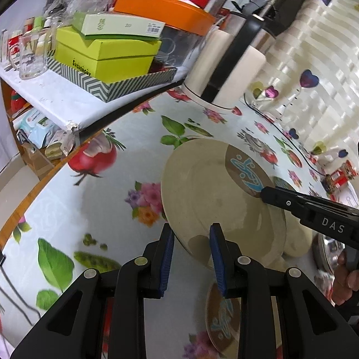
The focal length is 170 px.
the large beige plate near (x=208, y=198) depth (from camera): 0.16 m.
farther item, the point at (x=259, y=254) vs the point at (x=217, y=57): The point at (x=217, y=57).
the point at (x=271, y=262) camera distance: 0.13 m.
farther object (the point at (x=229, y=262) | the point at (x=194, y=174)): The point at (x=194, y=174).
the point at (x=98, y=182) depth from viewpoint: 0.17 m.
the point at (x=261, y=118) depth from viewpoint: 0.49 m.
